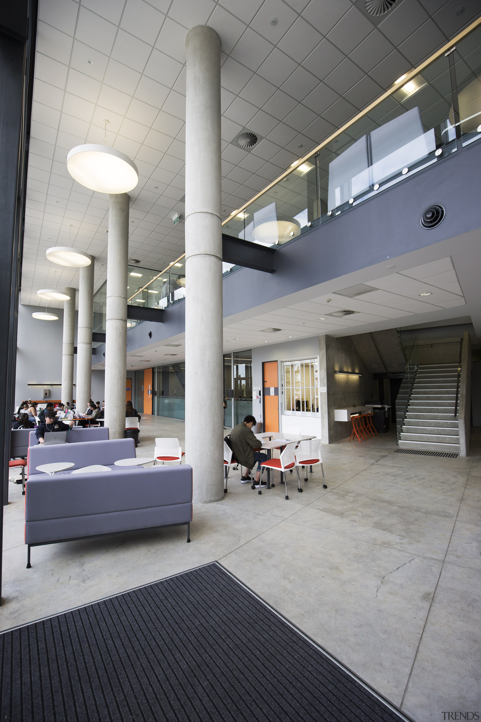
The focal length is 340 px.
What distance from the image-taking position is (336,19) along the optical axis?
5.04 m

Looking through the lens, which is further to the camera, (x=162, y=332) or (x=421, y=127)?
(x=162, y=332)

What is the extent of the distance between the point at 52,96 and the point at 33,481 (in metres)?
6.69

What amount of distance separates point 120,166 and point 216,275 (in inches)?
99.9

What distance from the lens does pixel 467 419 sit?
9.77m

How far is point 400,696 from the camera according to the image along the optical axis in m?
1.88

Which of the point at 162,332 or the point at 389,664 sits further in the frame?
the point at 162,332

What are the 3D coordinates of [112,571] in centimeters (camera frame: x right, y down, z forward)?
(-120, 197, 321)

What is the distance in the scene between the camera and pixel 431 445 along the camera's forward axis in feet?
31.5

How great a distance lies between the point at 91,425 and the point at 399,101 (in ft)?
39.2

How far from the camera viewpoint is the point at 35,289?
19109mm

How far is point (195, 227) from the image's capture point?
5082 mm

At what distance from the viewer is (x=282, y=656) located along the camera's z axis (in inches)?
84.8

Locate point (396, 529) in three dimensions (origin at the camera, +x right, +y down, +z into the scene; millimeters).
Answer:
(1893, 2051, 4172)

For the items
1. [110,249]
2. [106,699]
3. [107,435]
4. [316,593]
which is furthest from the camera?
[110,249]

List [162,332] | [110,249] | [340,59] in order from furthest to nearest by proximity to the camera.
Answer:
1. [162,332]
2. [110,249]
3. [340,59]

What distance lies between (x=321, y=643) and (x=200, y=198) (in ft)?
17.2

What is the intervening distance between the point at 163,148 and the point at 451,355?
12.9m

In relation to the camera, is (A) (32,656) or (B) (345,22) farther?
(B) (345,22)

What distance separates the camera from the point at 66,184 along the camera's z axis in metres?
8.88

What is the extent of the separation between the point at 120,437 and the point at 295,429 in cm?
522

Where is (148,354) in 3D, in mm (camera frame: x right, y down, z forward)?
(-4530, -319, 16859)

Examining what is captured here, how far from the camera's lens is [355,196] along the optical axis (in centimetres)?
538
